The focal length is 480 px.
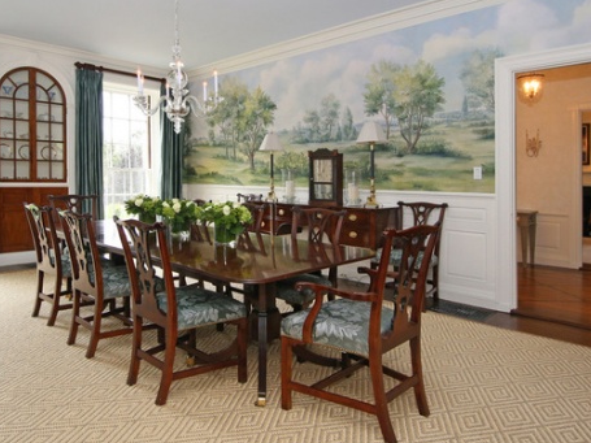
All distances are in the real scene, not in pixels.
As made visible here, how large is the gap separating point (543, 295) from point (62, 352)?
4.38 m

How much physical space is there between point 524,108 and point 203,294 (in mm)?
5615

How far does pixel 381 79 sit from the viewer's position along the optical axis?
512 centimetres

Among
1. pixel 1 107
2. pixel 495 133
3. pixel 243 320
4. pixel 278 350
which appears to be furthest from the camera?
pixel 1 107

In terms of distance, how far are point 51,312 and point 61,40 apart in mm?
3886

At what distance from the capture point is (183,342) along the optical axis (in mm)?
3103

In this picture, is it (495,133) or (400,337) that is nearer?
(400,337)

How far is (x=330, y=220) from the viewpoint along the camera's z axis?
4.84 metres

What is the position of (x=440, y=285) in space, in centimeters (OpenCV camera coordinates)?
(148, 64, 480)

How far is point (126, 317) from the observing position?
3755mm

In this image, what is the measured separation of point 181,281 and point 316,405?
213 centimetres

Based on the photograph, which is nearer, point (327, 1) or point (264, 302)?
point (264, 302)

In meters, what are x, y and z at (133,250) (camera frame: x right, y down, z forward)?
(-0.97, 0.17, 2.92)

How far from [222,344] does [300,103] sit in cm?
352

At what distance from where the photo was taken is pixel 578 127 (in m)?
6.08

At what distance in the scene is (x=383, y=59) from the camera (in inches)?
200

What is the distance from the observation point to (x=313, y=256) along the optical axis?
289 cm

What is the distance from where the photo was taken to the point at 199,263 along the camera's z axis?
8.96 feet

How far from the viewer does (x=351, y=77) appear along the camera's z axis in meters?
5.41

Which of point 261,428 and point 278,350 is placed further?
point 278,350

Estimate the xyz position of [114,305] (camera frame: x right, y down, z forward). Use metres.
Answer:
(-1.50, 0.70, 4.06)

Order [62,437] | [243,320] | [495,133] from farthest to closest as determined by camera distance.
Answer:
[495,133], [243,320], [62,437]

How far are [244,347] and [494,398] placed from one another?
4.61ft
